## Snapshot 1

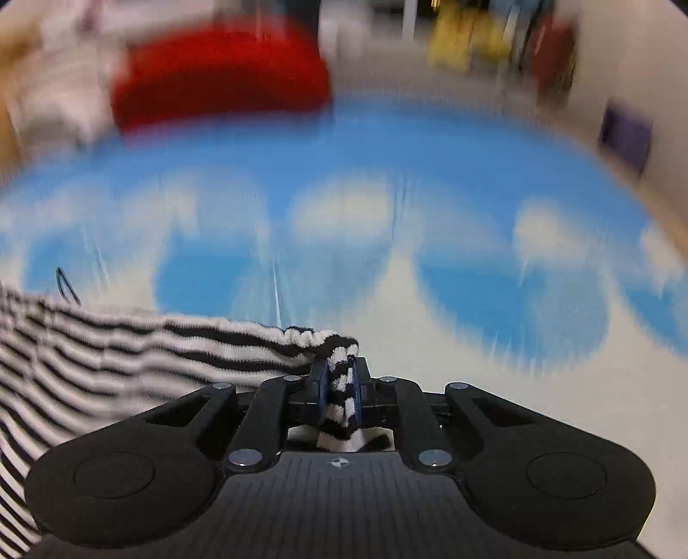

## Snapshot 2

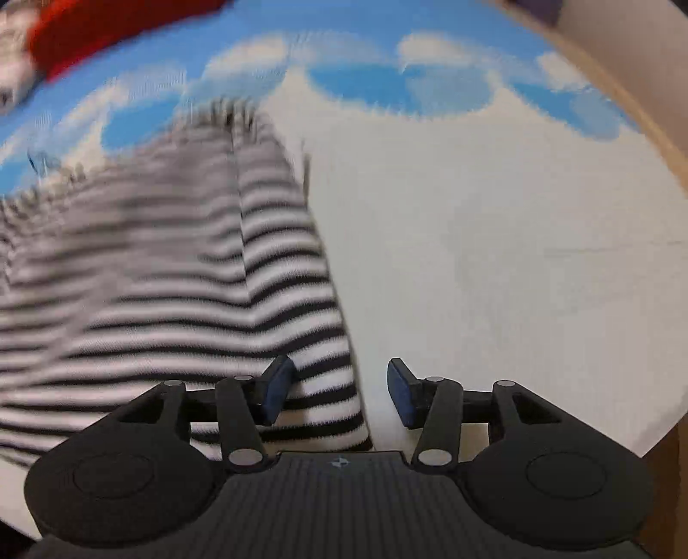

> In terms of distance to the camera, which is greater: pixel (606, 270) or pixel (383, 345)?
pixel (606, 270)
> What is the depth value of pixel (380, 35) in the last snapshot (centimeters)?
40.8 centimetres
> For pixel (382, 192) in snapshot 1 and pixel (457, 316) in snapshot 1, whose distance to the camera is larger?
pixel (382, 192) in snapshot 1
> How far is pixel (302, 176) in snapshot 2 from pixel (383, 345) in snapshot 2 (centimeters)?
15.4 centimetres
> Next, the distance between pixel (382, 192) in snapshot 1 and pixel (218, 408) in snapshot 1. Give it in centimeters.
41.6 centimetres
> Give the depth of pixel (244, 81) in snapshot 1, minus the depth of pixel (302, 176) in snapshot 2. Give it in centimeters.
32.8 centimetres
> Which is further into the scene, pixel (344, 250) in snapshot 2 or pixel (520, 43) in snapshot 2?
pixel (520, 43) in snapshot 2
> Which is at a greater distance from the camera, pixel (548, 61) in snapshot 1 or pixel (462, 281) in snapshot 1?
pixel (548, 61) in snapshot 1
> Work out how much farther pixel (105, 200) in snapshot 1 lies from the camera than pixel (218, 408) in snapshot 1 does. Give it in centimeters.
38.3 centimetres
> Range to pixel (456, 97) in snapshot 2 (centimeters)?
32.6 centimetres
